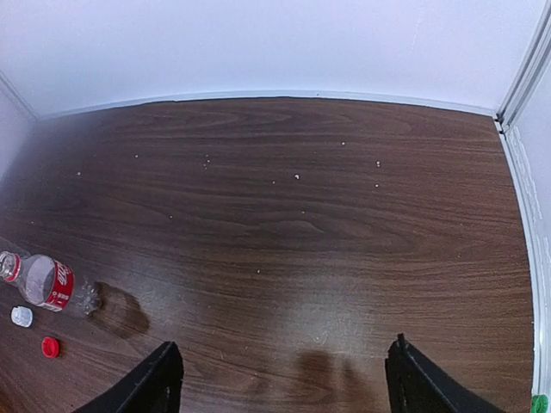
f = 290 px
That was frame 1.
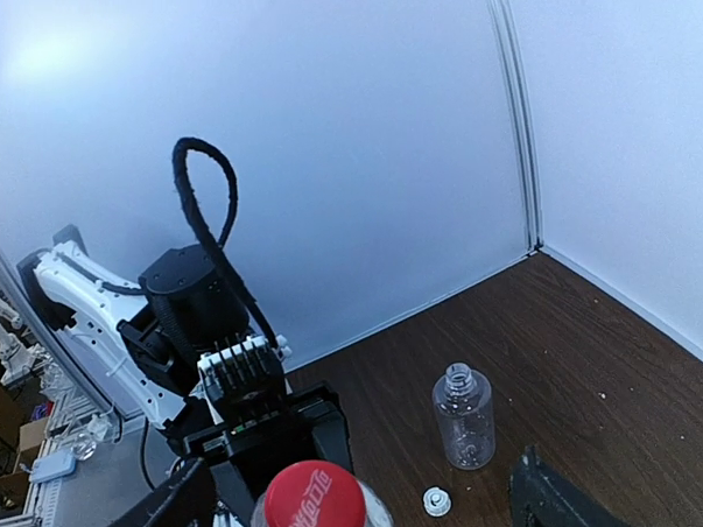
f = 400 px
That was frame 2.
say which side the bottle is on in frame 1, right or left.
left

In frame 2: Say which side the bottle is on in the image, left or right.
right

